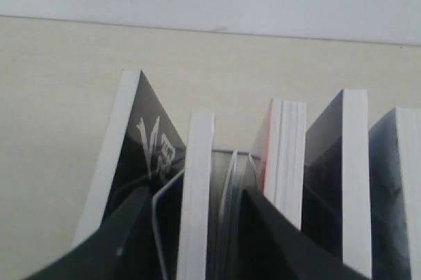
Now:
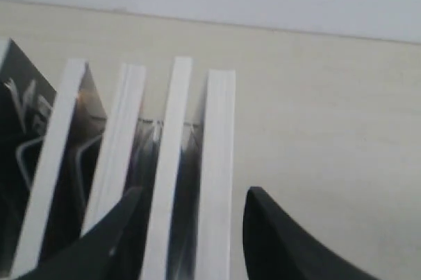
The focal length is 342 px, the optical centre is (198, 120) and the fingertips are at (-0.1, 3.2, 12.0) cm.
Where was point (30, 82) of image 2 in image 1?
[155, 120]
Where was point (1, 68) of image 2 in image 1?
[133, 106]
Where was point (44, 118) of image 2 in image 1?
[165, 160]
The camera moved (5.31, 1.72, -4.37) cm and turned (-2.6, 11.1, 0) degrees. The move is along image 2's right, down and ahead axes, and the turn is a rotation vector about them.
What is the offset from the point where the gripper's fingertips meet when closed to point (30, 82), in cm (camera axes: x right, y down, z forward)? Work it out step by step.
Same point in image 1: (155, 120)
Lens distortion: small
Without the rotation = (155, 120) rotated by (2.6, -11.1, 0) degrees = (85, 104)
Shift in x = 85 - 30 = 55 px
Pixels from centre = 85 - 198 = -113 px
Depth = (focal length · move right - pixels from centre · move ahead) / shift = (342 · 5.31 - (-113) · (-4.37)) / 55 = (1816.02 - 493.81) / 55 = 1322.21 / 55 = 24.0 cm
Right of the camera = (x - centre x) · depth / focal length = (30 - 198) · 24.0 / 342 = -11.8 cm
Down from the camera = (y - centre y) · depth / focal length = (82 - 120) · 24.0 / 342 = -2.7 cm
From the fingertips = (right, down, depth) - fingertips = (-11.8, -2.7, 24.0) - (-0.1, 3.2, 12.0) = (-11.7, -5.9, 12.0) cm
Between the fingers? no
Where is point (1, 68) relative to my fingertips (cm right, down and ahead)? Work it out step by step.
Same point in image 1: (133, 106)
Lens distortion: small
Without the rotation = (133, 106) rotated by (2.6, -11.1, 0) degrees = (60, 89)
Shift in x = 60 - 1 = 59 px
Pixels from centre = 60 - 198 = -138 px
Depth = (focal length · move right - pixels from centre · move ahead) / shift = (342 · 5.31 - (-138) · (-4.37)) / 59 = (1816.02 - 603.06) / 59 = 1212.96 / 59 = 20.6 cm
Right of the camera = (x - centre x) · depth / focal length = (1 - 198) · 20.6 / 342 = -11.9 cm
Down from the camera = (y - centre y) · depth / focal length = (68 - 120) · 20.6 / 342 = -3.1 cm
From the fingertips = (right, down, depth) - fingertips = (-11.9, -3.1, 20.6) - (-0.1, 3.2, 12.0) = (-11.8, -6.3, 8.6) cm
Between the fingers? no
